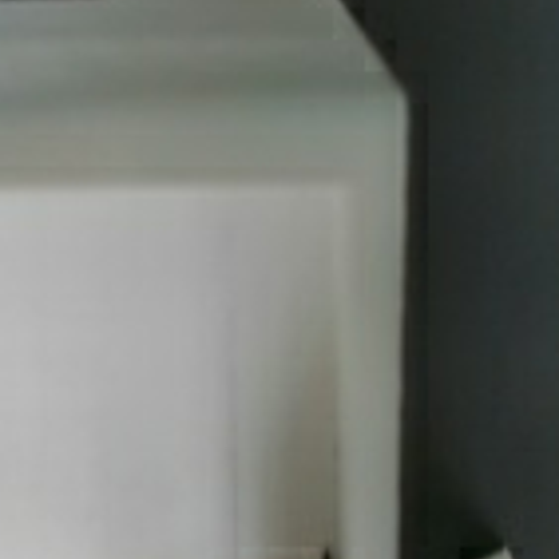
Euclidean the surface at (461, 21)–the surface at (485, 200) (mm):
29
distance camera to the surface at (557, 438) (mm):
189
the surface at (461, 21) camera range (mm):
169
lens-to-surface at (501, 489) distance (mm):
192
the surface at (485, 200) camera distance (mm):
176
